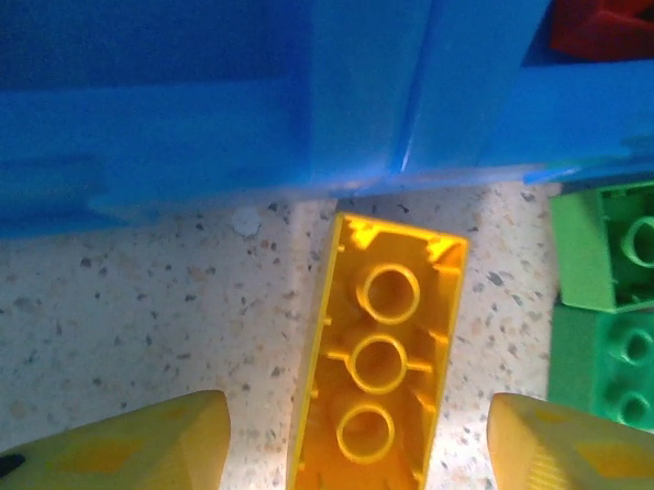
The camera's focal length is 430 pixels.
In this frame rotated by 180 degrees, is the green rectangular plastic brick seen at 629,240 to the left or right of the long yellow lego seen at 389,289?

left

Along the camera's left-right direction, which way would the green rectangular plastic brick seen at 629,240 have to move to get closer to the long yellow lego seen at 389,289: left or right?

left

